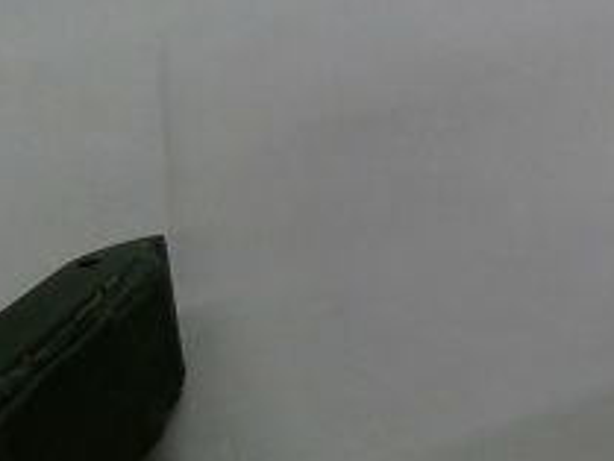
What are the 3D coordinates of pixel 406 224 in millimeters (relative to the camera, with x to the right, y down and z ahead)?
(20, -1, 126)

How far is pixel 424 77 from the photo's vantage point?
14.0 cm

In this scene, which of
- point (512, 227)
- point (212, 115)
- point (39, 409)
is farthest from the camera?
point (212, 115)

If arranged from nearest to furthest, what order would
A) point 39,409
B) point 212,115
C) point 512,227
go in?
point 39,409 → point 512,227 → point 212,115

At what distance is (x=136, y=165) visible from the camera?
143 mm

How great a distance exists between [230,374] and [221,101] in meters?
0.060

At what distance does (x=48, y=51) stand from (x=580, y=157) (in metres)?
0.123

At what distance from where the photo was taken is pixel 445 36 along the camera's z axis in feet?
0.469

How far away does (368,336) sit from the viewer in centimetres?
11.9

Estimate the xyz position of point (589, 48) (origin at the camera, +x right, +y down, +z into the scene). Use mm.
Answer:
(63, -41, 135)

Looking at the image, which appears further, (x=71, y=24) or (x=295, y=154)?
(x=71, y=24)

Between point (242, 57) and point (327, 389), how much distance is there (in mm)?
78

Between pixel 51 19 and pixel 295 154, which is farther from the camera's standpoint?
pixel 51 19

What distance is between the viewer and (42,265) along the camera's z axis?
13.8 cm

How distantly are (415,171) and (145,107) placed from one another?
0.062 m

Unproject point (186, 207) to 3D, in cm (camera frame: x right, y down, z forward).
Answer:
(-2.4, -0.5, 13.7)

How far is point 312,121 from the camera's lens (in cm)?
14.0

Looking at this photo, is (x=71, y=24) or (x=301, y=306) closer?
(x=301, y=306)

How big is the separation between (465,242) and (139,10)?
96 millimetres

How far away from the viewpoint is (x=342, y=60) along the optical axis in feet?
0.477

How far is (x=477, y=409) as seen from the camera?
110 mm

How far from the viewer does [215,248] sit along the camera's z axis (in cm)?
13.2

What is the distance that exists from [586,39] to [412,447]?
0.316 ft
